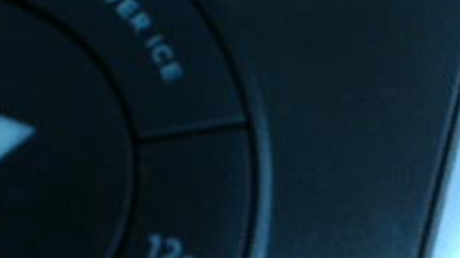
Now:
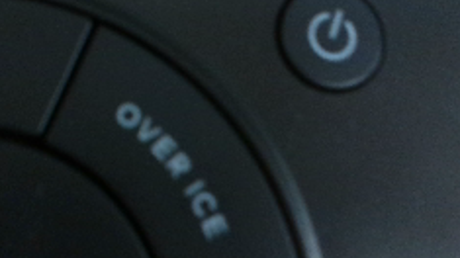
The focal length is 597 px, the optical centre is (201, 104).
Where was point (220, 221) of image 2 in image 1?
[175, 68]
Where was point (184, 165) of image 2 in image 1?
[145, 22]
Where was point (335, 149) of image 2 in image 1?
[275, 13]
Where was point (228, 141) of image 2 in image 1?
[182, 4]
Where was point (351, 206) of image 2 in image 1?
[288, 60]
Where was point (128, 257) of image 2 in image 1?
[98, 94]
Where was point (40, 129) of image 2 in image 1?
out of view
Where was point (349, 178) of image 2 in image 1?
[286, 37]
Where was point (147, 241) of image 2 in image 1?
[114, 82]
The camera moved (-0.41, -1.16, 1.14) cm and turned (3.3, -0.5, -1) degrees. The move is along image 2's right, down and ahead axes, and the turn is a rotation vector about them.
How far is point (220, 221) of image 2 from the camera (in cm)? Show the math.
In image 1: (175, 68)
Lens distortion: small
With the camera's turn undone = (175, 68) rotated by (-3.3, 0.5, 1) degrees = (181, 102)
Parallax in y = 102 − 221 = -119 px
Pixels from centre = 102 − 104 = -2 px
Depth = (focal length × move down − pixels from centre × move ahead) ÷ parallax = (597 × (-1.16) − (-2) × 1.14) ÷ (-119) = (-692.52 − (-2.28)) ÷ (-119) = -690.24 ÷ (-119) = 5.8 cm
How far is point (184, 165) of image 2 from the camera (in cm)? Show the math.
In image 1: (145, 22)
Lens distortion: small
With the camera's turn undone = (145, 22) rotated by (-3.3, 0.5, 1) degrees = (152, 56)
Parallax in y = 56 − 165 = -109 px
Pixels from centre = 56 − 104 = -48 px
Depth = (focal length × move down − pixels from centre × move ahead) ÷ parallax = (597 × (-1.16) − (-48) × 1.14) ÷ (-109) = (-692.52 − (-54.72)) ÷ (-109) = -637.8 ÷ (-109) = 5.9 cm
